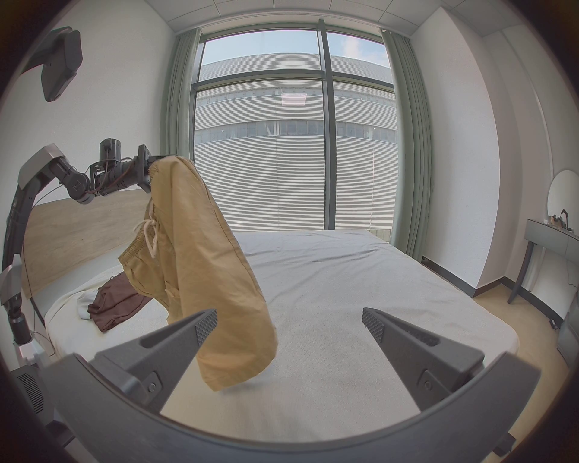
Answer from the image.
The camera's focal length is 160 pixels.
Q: what depth is point 413,134 at
I need it in cm.
A: 113 cm
Q: Is point 379,145 more distant from the camera than 280 cm?
A: no
Q: Estimate the distance between the camera and point 335,166. I need it in cm.
A: 135 cm
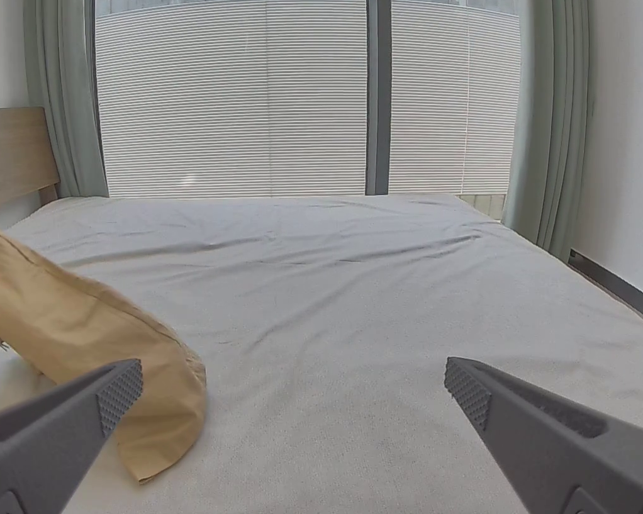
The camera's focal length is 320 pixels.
Q: what depth is point 298,65 at
I need it in cm.
A: 134 cm
Q: Is point 465,21 more distant from the camera than 100 cm?
A: yes
Q: Estimate the distance between the camera and point 342,399. I need it in cm.
A: 46 cm
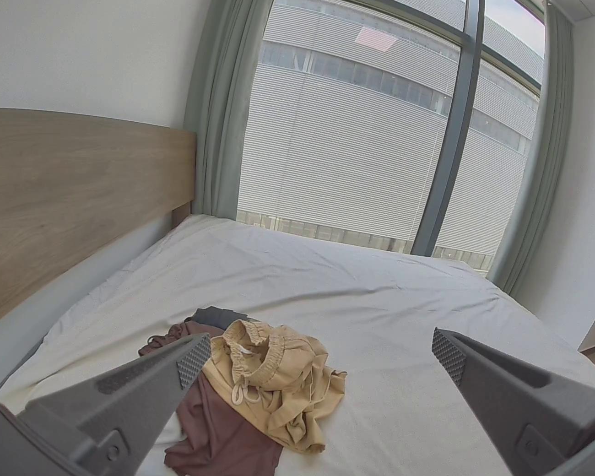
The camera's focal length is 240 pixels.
Q: what depth is point 457,268 at
I need it in cm.
A: 142 cm
Q: Is point 203,267 more distant from the camera than 60 cm?
A: yes
Q: Estimate the distance between the camera and point 522,230. I need it in cm.
A: 140 cm
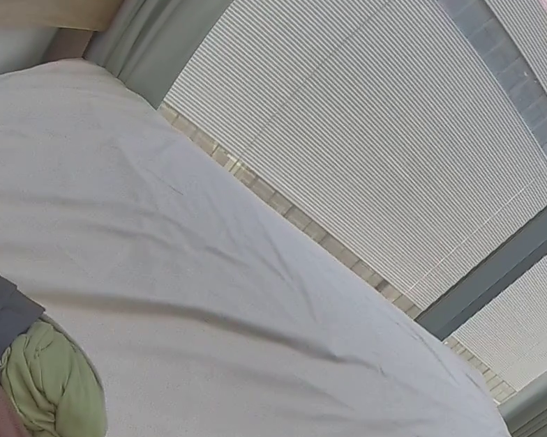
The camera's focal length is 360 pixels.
Q: what depth is point 495,86 at
I need it in cm.
A: 113 cm
Q: Is point 266,243 more distant from the camera than 200 cm?
A: no
Q: Estimate the distance between the camera and point 126,306. I need it in cm.
A: 49 cm
